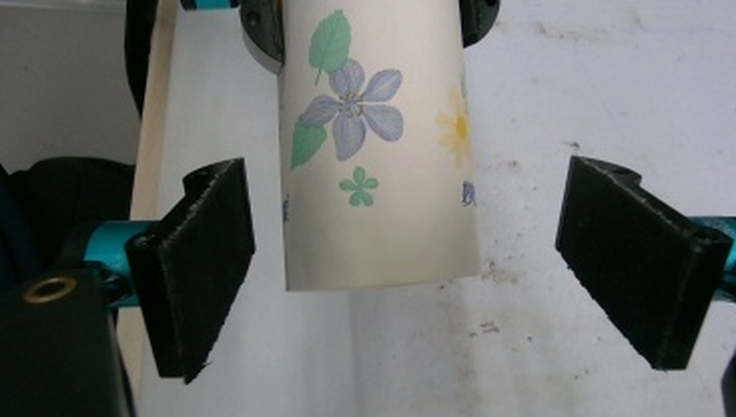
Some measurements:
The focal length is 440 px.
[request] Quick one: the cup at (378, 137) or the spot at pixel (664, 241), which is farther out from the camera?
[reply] cup at (378, 137)
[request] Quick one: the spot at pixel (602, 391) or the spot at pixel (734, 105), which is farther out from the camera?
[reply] spot at pixel (734, 105)
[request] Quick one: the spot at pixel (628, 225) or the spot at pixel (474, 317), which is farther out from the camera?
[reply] spot at pixel (474, 317)
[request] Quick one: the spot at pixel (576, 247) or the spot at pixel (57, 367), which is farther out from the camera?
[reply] spot at pixel (576, 247)
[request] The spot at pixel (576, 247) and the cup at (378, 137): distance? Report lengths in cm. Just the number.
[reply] 4.6
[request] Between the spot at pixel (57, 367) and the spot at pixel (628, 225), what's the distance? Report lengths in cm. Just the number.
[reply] 8.5
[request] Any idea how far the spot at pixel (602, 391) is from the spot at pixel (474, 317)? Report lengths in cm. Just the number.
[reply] 6.9
